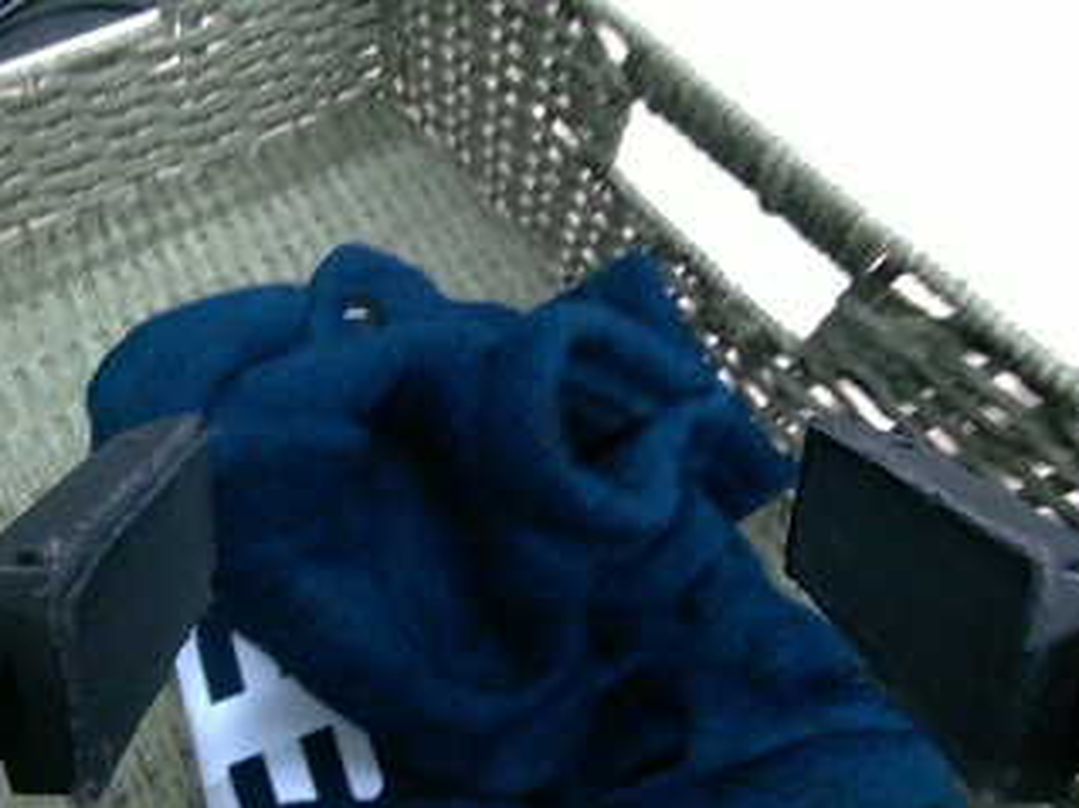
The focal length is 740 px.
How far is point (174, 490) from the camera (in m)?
0.083
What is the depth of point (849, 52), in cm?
38.2
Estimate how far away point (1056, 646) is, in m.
0.063
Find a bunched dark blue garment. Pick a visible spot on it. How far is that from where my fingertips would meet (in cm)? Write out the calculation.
Where the fingertips would meet: pixel (500, 456), depth ≈ 11.4 cm
Bunched dark blue garment: pixel (517, 510), depth ≈ 16.1 cm
Forward = object depth - fingertip depth = 16.1 - 11.4 = 4.7 cm
Right of the fingertips ≈ 0.8 cm
Down from the fingertips ≈ 1.5 cm
Straight-line distance = √(forward² + right² + down²) = √(4.7² + 0.8² + 1.5²) = 5.0 cm
